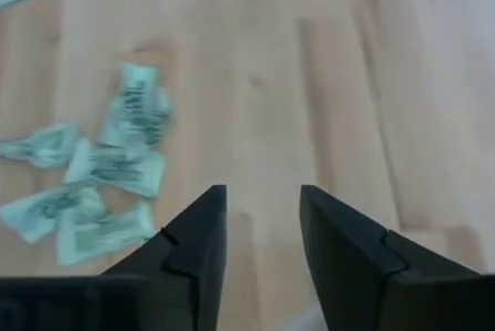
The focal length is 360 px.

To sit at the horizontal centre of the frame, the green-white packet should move right.
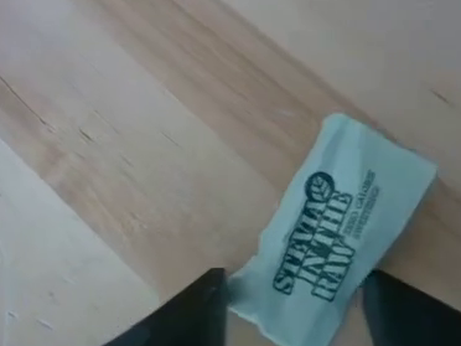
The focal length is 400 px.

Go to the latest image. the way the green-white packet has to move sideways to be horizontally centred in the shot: left.
